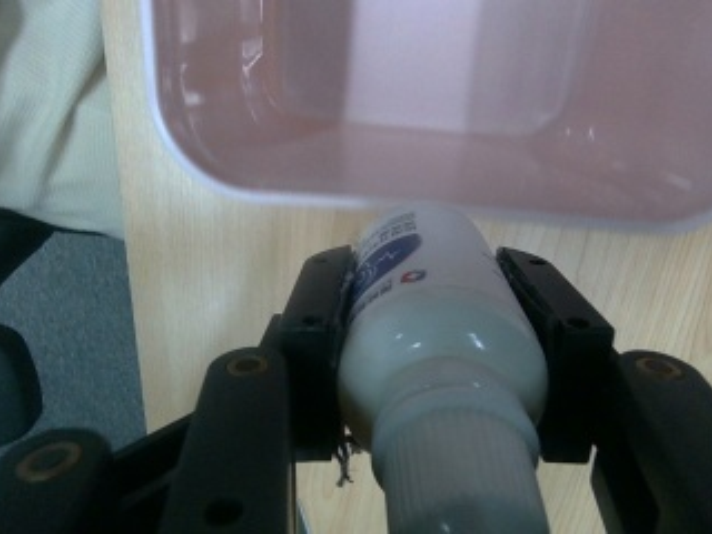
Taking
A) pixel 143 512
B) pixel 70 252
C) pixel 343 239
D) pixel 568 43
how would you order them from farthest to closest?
pixel 70 252 → pixel 343 239 → pixel 568 43 → pixel 143 512

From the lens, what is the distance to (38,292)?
0.937m

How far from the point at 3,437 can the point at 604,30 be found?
0.418m

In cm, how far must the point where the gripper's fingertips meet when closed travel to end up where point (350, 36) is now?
16.0

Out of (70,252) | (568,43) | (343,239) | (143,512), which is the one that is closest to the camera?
(143,512)

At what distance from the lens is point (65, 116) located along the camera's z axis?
277mm

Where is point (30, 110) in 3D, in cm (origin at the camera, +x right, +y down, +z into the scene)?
(-18.0, -8.7, 27.4)

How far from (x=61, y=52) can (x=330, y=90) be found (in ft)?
0.495

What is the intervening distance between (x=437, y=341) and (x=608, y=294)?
24.7cm

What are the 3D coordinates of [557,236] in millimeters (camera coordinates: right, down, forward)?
(111, -16, 261)

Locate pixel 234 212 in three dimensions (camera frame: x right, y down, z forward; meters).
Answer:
(-0.065, -0.029, 0.262)

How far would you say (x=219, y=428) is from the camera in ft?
0.191

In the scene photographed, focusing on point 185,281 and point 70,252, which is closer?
point 185,281

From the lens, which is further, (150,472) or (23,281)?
(23,281)

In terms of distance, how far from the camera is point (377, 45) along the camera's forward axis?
22.5 cm

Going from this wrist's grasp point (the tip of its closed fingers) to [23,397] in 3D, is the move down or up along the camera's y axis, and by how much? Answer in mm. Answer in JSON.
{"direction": "down", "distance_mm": 76}

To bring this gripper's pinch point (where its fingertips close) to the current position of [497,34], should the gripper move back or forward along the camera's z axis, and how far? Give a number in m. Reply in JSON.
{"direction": "forward", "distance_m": 0.109}

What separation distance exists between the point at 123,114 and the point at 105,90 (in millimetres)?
45

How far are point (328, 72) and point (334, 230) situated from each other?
0.080 m

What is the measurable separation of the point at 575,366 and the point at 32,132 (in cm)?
31.5

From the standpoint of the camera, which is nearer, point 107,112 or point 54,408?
point 107,112

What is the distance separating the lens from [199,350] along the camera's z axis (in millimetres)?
298

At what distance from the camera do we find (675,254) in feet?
0.864

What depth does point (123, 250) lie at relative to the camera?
2.960 feet

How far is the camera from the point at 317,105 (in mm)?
237

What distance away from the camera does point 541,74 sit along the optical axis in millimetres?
227

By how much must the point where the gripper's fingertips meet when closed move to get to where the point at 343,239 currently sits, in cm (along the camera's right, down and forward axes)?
(-2.0, -2.2, 15.3)
